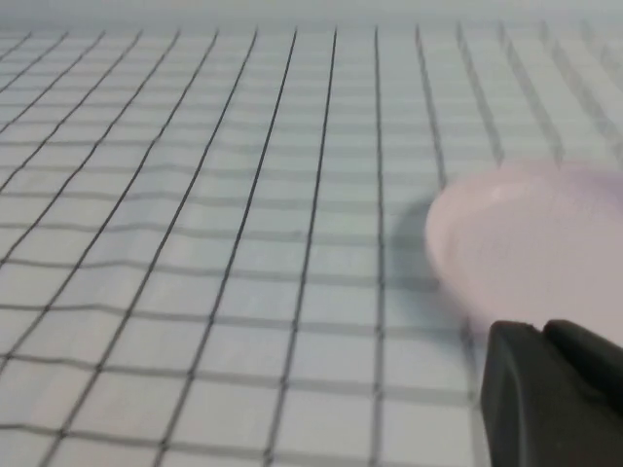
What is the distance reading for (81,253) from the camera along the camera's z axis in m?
0.38

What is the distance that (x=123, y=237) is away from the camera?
1.300 feet

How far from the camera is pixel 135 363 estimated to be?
0.31 metres

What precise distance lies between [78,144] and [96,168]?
0.170 feet

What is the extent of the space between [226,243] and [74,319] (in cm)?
10.5

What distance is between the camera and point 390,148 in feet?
1.64

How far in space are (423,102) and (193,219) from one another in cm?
27.6

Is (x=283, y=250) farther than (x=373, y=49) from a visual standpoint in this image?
No

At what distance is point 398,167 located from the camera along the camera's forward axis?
473 mm

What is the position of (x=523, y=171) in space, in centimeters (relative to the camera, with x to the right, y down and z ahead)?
(15.4, -5.0, 42.3)

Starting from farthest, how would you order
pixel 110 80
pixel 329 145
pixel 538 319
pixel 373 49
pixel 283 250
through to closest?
pixel 373 49
pixel 110 80
pixel 329 145
pixel 283 250
pixel 538 319

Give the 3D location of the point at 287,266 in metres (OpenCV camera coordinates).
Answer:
(-0.013, 0.016, 0.373)

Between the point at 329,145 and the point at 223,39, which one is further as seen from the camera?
the point at 223,39

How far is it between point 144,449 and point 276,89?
42.1 cm

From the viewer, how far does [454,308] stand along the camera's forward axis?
13.44 inches

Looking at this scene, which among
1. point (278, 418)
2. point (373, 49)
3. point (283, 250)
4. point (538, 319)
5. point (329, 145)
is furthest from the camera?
point (373, 49)

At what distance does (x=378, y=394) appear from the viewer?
29.3cm

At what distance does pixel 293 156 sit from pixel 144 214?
0.445 feet

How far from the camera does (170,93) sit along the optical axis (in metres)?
0.60

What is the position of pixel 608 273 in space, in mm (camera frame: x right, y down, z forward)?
(186, 20, 366)

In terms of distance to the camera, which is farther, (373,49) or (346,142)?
(373,49)

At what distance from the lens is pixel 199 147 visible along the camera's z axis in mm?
502

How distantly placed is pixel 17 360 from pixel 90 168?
20.6 cm
